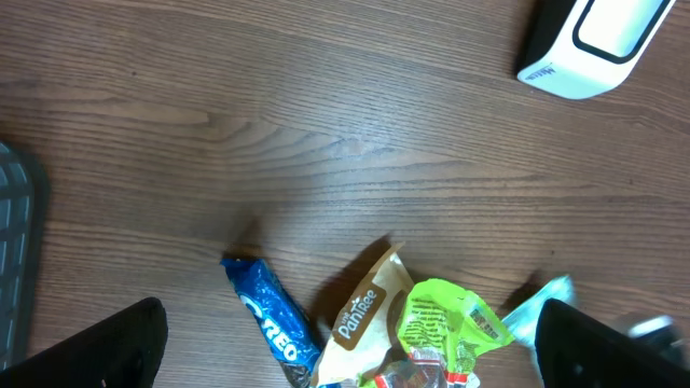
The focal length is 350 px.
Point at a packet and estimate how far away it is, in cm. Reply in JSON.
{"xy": [278, 316], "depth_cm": 32.8}
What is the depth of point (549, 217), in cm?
41.2
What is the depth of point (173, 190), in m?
0.339
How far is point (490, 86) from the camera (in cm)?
38.0
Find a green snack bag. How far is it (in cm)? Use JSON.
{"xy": [451, 329], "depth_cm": 30.8}
